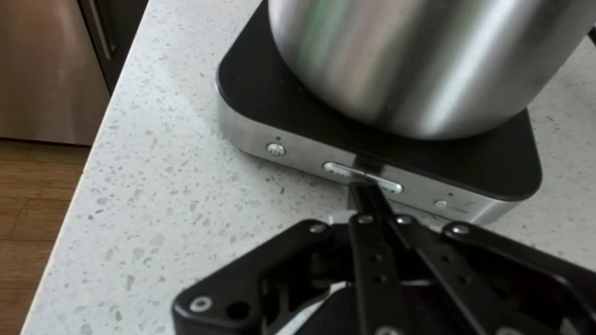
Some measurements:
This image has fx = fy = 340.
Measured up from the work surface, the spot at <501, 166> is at 3.7 cm.
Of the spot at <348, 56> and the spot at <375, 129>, the spot at <348, 56> is higher.
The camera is 15.3 cm above the work surface.
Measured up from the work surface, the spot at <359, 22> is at 8.2 cm.
